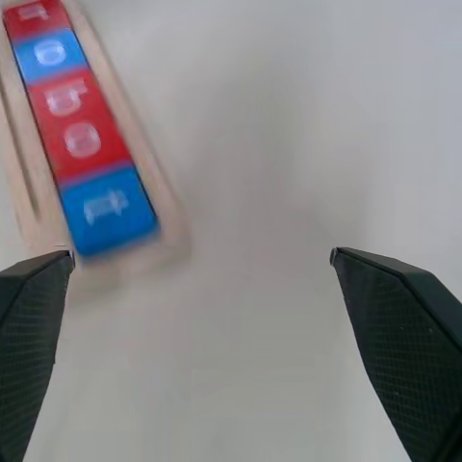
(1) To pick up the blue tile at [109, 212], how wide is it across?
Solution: 1.3 in.
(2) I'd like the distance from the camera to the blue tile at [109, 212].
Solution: 5.9 in.
